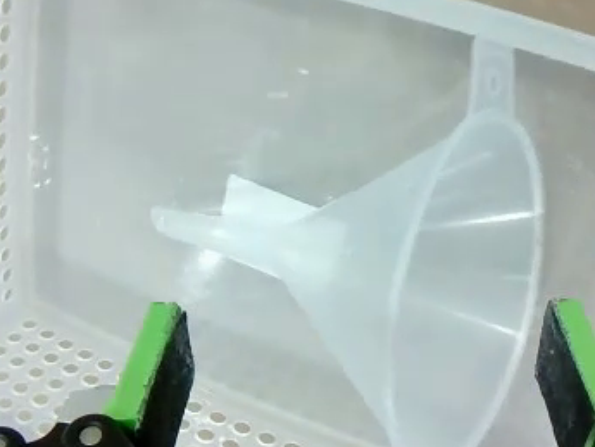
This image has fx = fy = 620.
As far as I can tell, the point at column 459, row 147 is 19.9 cm from the camera.
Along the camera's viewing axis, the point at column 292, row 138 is 22.0 cm out.
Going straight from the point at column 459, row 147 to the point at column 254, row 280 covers 9.9 cm.
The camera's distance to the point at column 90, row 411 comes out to 10.6 cm.
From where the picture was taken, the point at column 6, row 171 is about 26.3 cm away.
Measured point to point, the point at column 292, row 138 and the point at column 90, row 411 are 13.5 cm apart.
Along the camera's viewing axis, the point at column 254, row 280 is 25.0 cm out.
